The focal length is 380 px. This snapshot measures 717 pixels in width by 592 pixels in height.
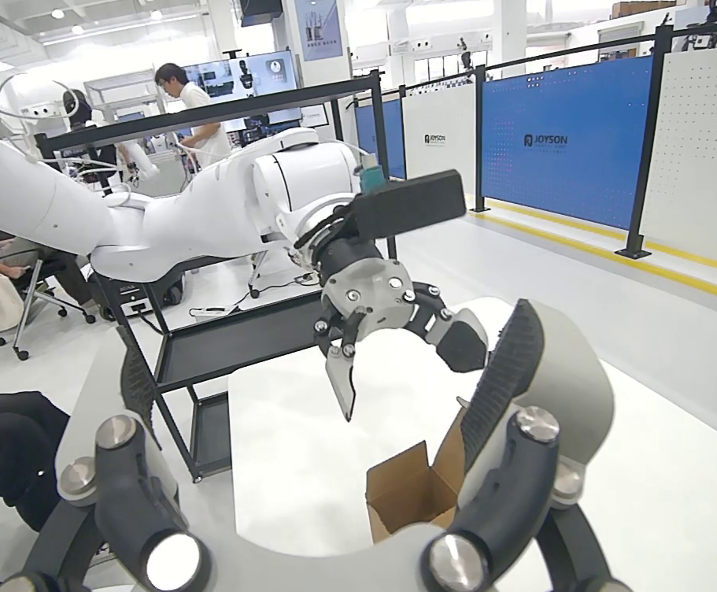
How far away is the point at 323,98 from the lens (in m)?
0.878

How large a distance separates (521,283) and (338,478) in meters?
1.438

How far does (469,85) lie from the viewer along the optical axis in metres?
2.378

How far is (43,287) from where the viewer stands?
1.888 metres

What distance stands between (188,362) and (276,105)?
0.682m

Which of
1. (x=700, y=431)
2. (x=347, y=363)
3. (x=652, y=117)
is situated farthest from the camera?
(x=652, y=117)

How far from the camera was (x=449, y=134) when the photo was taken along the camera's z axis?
2573 mm

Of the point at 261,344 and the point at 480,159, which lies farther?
the point at 480,159

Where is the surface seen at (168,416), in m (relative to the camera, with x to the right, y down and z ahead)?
(-0.440, 0.285, 0.879)

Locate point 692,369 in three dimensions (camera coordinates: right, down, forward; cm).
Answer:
(100.4, 22.4, 115.9)

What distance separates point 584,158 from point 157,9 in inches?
202.15

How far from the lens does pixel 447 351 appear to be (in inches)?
13.12

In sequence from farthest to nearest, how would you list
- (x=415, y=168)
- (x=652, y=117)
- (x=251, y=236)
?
(x=415, y=168) → (x=652, y=117) → (x=251, y=236)

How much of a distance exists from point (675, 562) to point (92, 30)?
6.129 meters

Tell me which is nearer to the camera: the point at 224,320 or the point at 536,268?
the point at 224,320

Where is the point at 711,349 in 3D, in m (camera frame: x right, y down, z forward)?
(1.120, 0.174, 1.216)

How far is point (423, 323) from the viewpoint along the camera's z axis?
0.333 metres

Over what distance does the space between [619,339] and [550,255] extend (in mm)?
660

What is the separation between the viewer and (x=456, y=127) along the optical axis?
2518 millimetres

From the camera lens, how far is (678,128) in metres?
1.490

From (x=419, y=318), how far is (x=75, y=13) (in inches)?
238.93

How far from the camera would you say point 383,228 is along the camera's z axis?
0.808 ft

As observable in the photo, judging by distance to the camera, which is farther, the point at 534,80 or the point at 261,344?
the point at 534,80
